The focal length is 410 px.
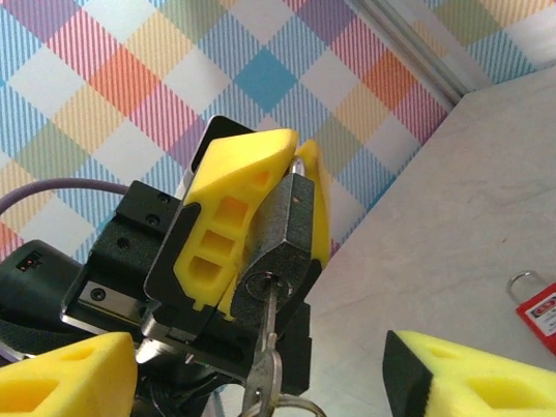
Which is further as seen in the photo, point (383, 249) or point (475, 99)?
point (475, 99)

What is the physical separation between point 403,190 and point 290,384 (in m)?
0.58

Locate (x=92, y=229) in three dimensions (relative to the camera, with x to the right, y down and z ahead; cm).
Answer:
(-31.2, 3.5, 66.6)

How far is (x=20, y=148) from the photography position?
0.63 m

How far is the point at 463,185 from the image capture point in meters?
0.57

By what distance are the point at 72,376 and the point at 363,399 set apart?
414 millimetres

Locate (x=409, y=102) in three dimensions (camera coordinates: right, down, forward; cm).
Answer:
(25.8, -20.8, 81.0)

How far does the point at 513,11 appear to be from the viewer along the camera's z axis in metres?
0.60

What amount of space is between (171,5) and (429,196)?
532 millimetres

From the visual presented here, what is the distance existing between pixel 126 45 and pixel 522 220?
63.1 centimetres

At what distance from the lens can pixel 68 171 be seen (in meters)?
0.65

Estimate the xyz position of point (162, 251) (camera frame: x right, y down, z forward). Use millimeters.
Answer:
(-38, 14, 131)

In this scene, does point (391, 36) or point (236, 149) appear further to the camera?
point (391, 36)

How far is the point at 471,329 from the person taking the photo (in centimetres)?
38.7

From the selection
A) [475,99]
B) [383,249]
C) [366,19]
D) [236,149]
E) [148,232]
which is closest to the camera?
[236,149]

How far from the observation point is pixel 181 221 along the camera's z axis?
0.13 metres

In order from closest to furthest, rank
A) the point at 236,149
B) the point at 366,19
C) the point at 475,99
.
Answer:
the point at 236,149 → the point at 475,99 → the point at 366,19

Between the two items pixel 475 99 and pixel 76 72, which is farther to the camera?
pixel 475 99

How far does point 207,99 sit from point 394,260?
41.0 cm

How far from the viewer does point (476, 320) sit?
1.279 feet

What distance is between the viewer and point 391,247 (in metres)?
0.60

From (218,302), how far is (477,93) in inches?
29.21

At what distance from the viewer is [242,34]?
71.8 centimetres
